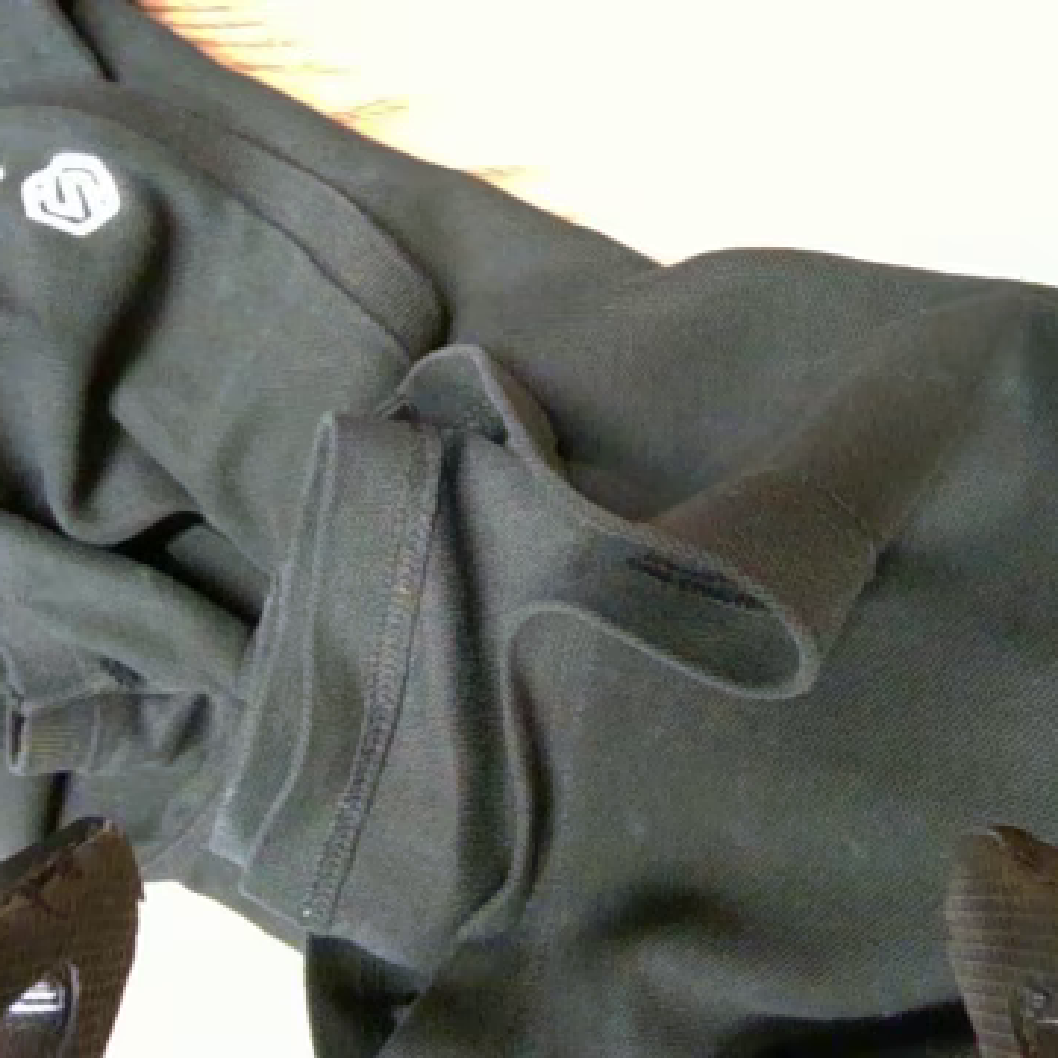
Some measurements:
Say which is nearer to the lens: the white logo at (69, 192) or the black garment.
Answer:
Comparing the white logo at (69, 192) and the black garment, the smaller distance from the camera belongs to the black garment.
